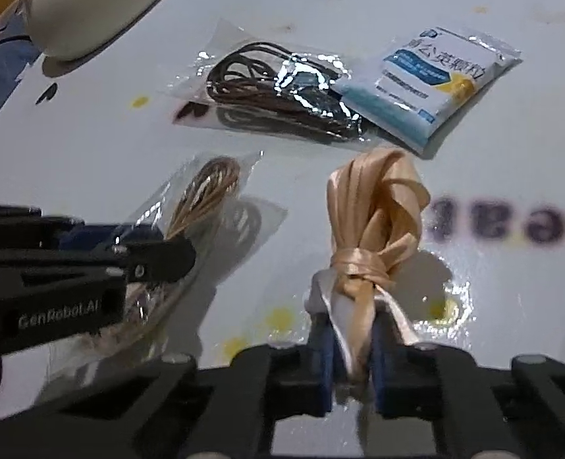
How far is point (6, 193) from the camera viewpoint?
1.291 feet

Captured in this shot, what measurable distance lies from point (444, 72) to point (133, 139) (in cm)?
22.7

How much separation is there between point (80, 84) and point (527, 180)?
407 millimetres

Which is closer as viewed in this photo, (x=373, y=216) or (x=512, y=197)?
(x=373, y=216)

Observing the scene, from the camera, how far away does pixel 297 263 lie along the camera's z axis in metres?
0.246

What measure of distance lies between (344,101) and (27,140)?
323 millimetres

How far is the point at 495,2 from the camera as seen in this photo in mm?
294

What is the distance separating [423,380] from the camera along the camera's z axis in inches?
3.48

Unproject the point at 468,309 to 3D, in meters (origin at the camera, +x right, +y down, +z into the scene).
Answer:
(0.080, 0.036, 0.201)

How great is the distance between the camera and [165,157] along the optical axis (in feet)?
1.077

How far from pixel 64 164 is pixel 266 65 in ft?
0.630

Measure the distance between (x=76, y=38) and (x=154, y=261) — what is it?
1.149 ft

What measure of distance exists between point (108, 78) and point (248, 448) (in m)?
0.426

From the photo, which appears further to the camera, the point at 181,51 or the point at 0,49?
the point at 0,49

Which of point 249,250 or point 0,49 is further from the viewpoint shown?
point 0,49

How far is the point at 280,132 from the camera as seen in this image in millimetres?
299

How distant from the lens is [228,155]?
1.002 feet

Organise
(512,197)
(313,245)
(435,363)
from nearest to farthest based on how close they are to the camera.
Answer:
1. (435,363)
2. (512,197)
3. (313,245)

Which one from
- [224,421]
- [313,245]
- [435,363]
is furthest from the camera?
[313,245]

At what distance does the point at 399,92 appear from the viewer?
0.843 feet

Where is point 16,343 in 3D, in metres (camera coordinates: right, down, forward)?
(-0.088, 0.037, 0.141)

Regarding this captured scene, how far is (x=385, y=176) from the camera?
165 millimetres

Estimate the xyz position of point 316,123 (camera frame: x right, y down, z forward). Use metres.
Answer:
(0.019, -0.061, 0.279)
